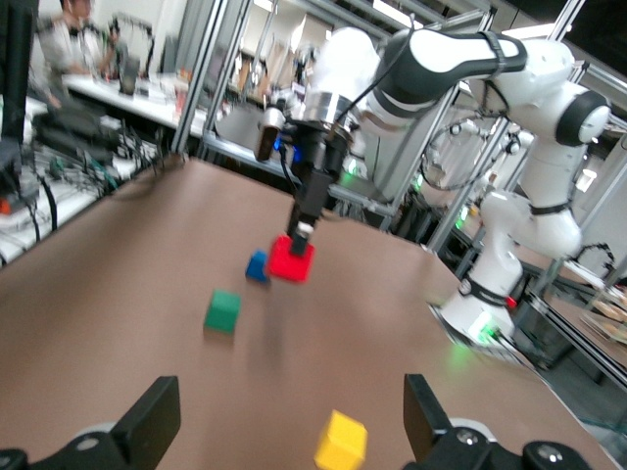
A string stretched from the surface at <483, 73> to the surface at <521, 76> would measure 11.2 centimetres.
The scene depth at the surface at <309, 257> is 57.3 centimetres.
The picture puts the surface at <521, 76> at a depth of 63.1 centimetres.
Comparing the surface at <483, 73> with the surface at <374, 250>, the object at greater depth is the surface at <374, 250>.
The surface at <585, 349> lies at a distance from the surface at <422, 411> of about 176.5 centimetres.
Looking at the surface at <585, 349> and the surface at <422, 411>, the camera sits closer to the surface at <422, 411>.
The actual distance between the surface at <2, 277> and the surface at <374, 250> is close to 108.9 centimetres.
